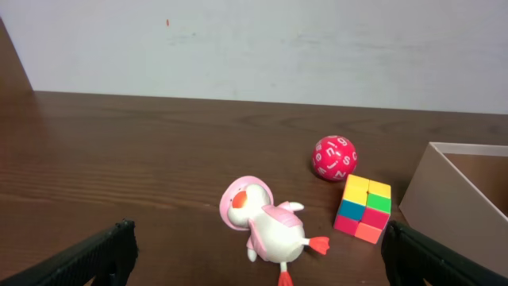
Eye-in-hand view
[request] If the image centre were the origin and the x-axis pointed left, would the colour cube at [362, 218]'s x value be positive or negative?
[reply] negative
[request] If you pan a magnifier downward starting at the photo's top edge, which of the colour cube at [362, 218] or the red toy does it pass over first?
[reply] the red toy
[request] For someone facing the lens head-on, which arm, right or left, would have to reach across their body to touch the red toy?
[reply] right
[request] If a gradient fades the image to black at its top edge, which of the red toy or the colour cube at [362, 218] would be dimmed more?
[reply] the red toy
